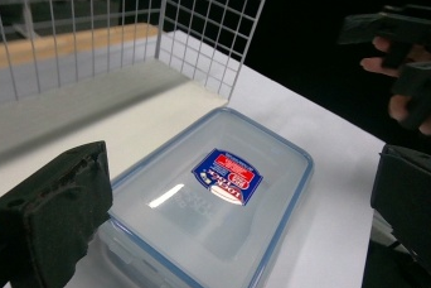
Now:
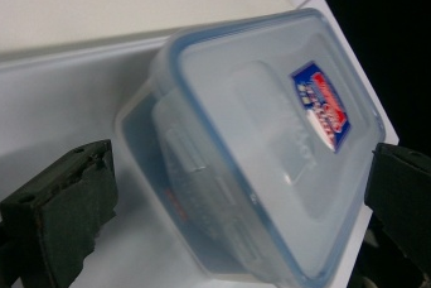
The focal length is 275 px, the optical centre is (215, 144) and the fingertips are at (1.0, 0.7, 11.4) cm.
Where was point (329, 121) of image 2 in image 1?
[235, 185]
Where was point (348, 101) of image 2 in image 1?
[258, 158]
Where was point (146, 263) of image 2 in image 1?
out of view
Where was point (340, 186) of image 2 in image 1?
[254, 227]
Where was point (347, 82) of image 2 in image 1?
[257, 144]
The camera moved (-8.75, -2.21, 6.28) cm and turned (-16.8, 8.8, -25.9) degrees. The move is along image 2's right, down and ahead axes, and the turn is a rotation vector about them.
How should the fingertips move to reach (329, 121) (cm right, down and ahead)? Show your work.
Match in image 1: (235, 185)
Lens distortion: small
Without the rotation = (235, 185) rotated by (16.8, -8.8, 25.9) degrees = (192, 101)
Parallax in x = 192 - 329 = -137 px
Pixels from centre = 192 - 215 = -23 px
Depth = (focal length · move right - pixels from centre · move ahead) / parallax = (275 · (-8.75) - (-23) · 6.28) / (-137) = (-2406.25 - (-144.44)) / (-137) = -2261.81 / (-137) = 16.5 cm
Right of the camera = (x - centre x) · depth / focal length = (329 - 215) · 16.5 / 275 = 6.8 cm
Down from the camera = (y - centre y) · depth / focal length = (121 - 144) · 16.5 / 275 = -1.4 cm
Offset = (right, down, depth) - fingertips = (6.8, -1.4, 16.5) - (1.0, 0.7, 11.4) = (5.8, -2.1, 5.1) cm
Would the fingertips close on that exact spot? no
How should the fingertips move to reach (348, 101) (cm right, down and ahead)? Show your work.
Match in image 1: (258, 158)
Lens distortion: small
Without the rotation = (258, 158) rotated by (16.8, -8.8, 25.9) degrees = (225, 87)
Parallax in x = 225 - 348 = -123 px
Pixels from centre = 225 - 215 = 10 px
Depth = (focal length · move right - pixels from centre · move ahead) / parallax = (275 · (-8.75) - 10 · 6.28) / (-123) = (-2406.25 - 62.8) / (-123) = -2469.05 / (-123) = 20.1 cm
Right of the camera = (x - centre x) · depth / focal length = (348 - 215) · 20.1 / 275 = 9.7 cm
Down from the camera = (y - centre y) · depth / focal length = (101 - 144) · 20.1 / 275 = -3.1 cm
Offset = (right, down, depth) - fingertips = (9.7, -3.1, 20.1) - (1.0, 0.7, 11.4) = (8.7, -3.8, 8.7) cm
Would the fingertips close on that exact spot? no
